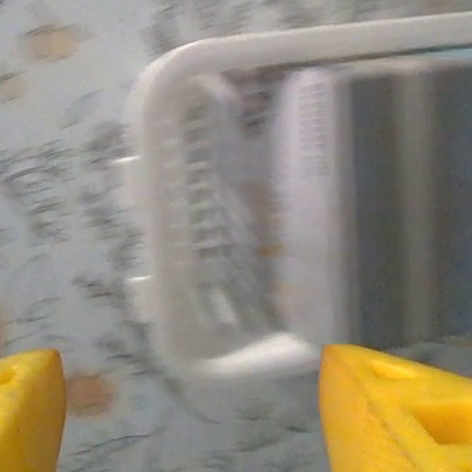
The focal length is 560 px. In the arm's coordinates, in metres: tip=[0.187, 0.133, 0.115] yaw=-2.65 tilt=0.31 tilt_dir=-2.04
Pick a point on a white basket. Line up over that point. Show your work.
White basket: pixel (203, 355)
Going straight down, the gripper lands at: (110, 190)
Error right in the picture ~ 0.022 m
Error up in the picture ~ -0.042 m
Picture right, in the arm's axes = (cos(yaw), sin(yaw)) = (cos(-2.65), sin(-2.65)) = (-0.882, -0.472)
Picture up, in the arm's axes = (-sin(yaw), cos(yaw)) = (0.472, -0.882)
Move = error right * picture right + error up * picture up = 0.022 * (-0.882, -0.472) + (-0.042) * (0.472, -0.882) = (-0.039, 0.027) m
Goal = tip + move = (0.187, 0.133) + (-0.039, 0.027) = (0.148, 0.160) m
Distance to move = sqrt((-0.039)**2 + 0.027**2) = 0.047 m
Lined up before moving (within 0.02 m)? 0.047 >= 0.02, so no
